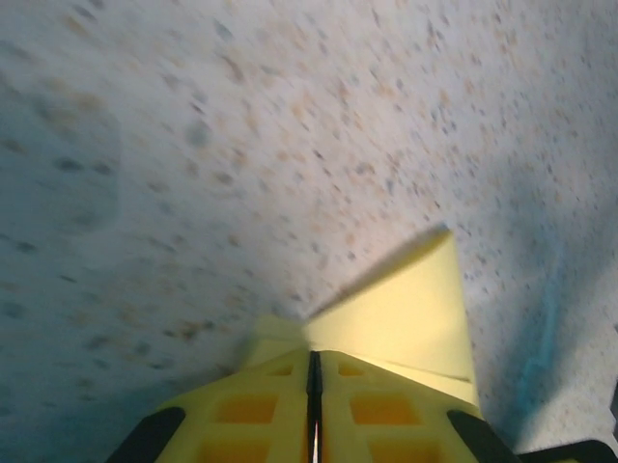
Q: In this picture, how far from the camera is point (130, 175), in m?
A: 0.066
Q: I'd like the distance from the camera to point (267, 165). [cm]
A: 8.1
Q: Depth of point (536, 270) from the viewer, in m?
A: 0.166
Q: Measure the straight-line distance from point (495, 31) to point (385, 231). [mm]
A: 80
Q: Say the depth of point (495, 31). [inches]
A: 4.9
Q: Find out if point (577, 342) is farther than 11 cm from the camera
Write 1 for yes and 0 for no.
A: 1
